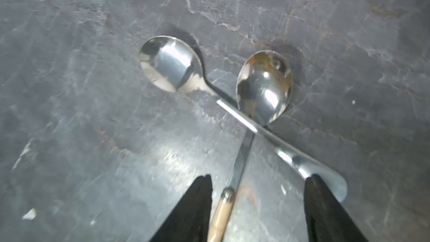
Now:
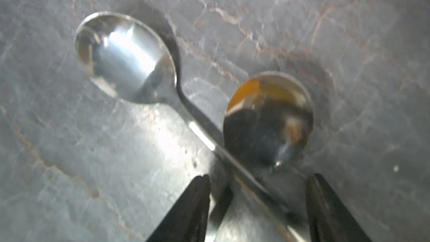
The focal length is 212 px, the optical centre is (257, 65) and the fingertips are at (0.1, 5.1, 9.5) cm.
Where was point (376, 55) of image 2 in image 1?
[327, 32]
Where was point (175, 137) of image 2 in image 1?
[206, 111]
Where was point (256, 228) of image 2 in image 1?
[269, 162]
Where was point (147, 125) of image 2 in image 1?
[186, 106]
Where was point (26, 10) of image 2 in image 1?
[99, 48]
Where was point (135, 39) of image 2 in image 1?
[175, 50]
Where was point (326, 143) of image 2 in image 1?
[305, 94]
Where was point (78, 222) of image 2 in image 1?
[145, 186]
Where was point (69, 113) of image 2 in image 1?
[133, 109]
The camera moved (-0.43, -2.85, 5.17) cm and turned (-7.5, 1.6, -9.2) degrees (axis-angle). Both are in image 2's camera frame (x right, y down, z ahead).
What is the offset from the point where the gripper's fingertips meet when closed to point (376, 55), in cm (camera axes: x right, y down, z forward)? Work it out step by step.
Same point in image 1: (327, 32)
Lens distortion: small
Corrected for the turn = (327, 32) rotated by (7.5, -1.6, 9.2) degrees = (329, 15)
Disparity in x = 329 - 376 = -47 px
Pixels from centre = 329 - 257 = 72 px
Depth = (focal length * move right - pixels from centre * move ahead) / disparity = (212 * (-0.43) - 72 * 5.17) / (-47) = (-91.16 - 372.24) / (-47) = -463.4 / (-47) = 9.9 cm
Right of the camera = (x - centre x) * depth / focal length = (376 - 257) * 9.9 / 212 = 5.6 cm
Down from the camera = (y - centre y) * depth / focal length = (55 - 65) * 9.9 / 212 = -0.5 cm
From the fingertips = (right, down, depth) - fingertips = (5.6, -0.5, 9.9) - (0.1, 5.1, 9.5) = (5.5, -5.6, 0.4) cm
Between the fingers? no
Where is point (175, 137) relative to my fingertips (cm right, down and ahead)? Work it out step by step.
Same point in image 1: (206, 111)
Lens distortion: small
Corrected for the turn = (206, 111) rotated by (7.5, -1.6, 9.2) degrees = (196, 74)
Disparity in y = 74 - 137 = -63 px
Pixels from centre = 74 - 65 = 9 px
Depth = (focal length * move down - pixels from centre * move ahead) / disparity = (212 * (-2.85) - 9 * 5.17) / (-63) = (-604.2 - 46.53) / (-63) = -650.73 / (-63) = 10.3 cm
Right of the camera: about -4.0 cm
Down from the camera: about 3.3 cm
From the fingertips = (right, down, depth) - fingertips = (-4.0, 3.3, 10.3) - (0.1, 5.1, 9.5) = (-4.1, -1.8, 0.8) cm
Between the fingers? maybe
